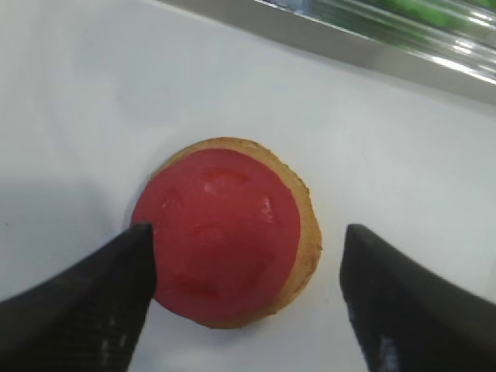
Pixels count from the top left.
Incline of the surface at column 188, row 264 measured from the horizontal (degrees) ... 11
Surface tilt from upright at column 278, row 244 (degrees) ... 61
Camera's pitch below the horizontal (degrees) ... 87
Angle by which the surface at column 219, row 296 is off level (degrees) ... 24
